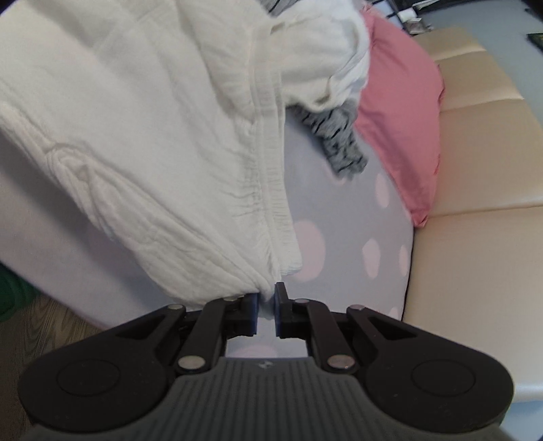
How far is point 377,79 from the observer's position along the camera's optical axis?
1.511 feet

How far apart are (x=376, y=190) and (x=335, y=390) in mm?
469

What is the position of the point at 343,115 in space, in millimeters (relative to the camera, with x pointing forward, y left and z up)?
(311, -103, 153)

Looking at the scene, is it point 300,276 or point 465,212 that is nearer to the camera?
point 300,276

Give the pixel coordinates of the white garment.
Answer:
[153,136]

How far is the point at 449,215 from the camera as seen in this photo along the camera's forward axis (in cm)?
56.5

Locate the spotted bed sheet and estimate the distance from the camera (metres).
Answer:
(339, 237), 0.344 metres

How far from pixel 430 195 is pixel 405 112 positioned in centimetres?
22.9

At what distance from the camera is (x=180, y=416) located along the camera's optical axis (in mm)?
37

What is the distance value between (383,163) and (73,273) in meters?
0.56

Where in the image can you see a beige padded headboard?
(482, 153)

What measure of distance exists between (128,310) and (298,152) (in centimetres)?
24.8

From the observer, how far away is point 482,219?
19.03 inches

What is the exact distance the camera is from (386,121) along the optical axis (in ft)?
1.46

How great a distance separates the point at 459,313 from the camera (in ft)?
1.42

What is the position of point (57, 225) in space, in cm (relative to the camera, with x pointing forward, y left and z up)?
(12.3, 13.6, 0.2)

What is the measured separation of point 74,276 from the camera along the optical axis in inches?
5.07

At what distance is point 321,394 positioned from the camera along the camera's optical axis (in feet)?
0.15

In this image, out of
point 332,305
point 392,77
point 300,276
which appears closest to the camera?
point 300,276

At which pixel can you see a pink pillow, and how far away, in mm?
[400, 119], 460 mm

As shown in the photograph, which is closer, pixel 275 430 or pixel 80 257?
pixel 275 430
